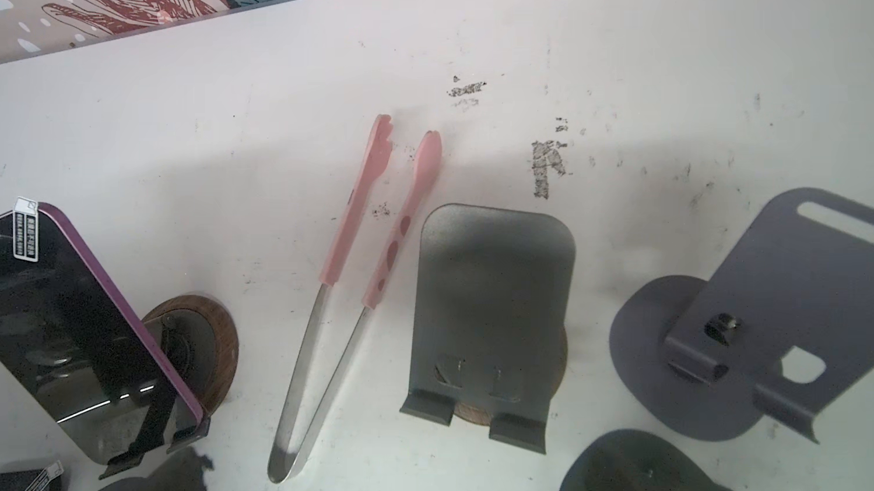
[request] Measure the sideways offset of the phone stand seen at x=810, y=288 from the jaws.
[reply] right: 158 millimeters
[request] My fingers vs the purple-edged phone: how far apart, left to right?
[reply] left: 178 millimeters
[request] How much more forward travel do the fingers need to be level with the phone stand seen at x=810, y=288?
[reply] 63 millimeters
[request] How far to go forward till I'm level with the purple-edged phone?
[reply] 105 millimeters
[request] how far up or down should you move the gripper, in its own frame, to line up on the phone stand seen at x=810, y=288?
[reply] up: 6 millimeters
